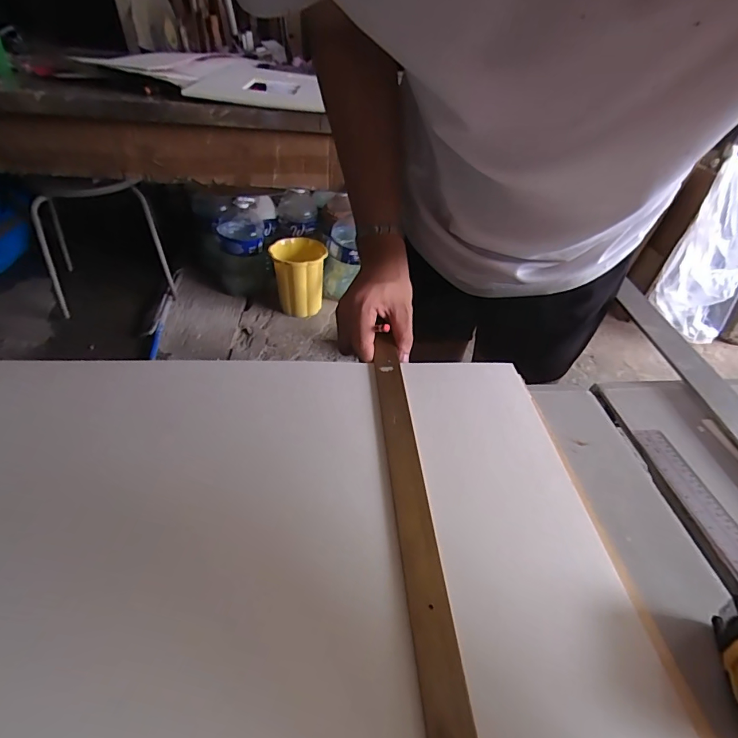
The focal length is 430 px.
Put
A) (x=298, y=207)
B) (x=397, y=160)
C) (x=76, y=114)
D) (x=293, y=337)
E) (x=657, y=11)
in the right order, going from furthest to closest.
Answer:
1. (x=298, y=207)
2. (x=293, y=337)
3. (x=76, y=114)
4. (x=397, y=160)
5. (x=657, y=11)

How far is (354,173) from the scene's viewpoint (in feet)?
1.560

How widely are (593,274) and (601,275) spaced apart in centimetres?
1.6

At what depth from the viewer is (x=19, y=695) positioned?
0.323 meters

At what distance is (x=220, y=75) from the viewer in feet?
5.049

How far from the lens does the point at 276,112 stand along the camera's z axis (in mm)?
1126

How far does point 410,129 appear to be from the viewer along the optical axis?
47.4 centimetres

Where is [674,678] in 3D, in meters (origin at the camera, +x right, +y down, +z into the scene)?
(0.171, 0.173, 0.240)

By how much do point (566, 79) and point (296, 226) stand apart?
5.527ft

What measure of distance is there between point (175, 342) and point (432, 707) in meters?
1.514

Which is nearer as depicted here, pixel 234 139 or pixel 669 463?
pixel 669 463

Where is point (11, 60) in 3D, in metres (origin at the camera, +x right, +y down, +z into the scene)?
(-1.065, -0.920, 1.277)

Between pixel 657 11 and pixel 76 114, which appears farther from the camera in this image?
pixel 76 114

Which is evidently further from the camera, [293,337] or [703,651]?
[293,337]

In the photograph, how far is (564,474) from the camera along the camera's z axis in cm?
33.5

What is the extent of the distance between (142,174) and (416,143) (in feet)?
3.355

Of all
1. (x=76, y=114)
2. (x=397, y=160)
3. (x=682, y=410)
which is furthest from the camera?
(x=76, y=114)

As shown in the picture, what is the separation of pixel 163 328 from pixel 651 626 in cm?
163.1

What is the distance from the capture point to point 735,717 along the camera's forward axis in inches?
9.05

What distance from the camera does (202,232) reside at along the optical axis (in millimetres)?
1835

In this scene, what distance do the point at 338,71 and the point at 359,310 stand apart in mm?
254

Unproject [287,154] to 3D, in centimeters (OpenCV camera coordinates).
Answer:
(-22.0, -57.9, 115.7)

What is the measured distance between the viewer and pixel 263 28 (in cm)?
228.0
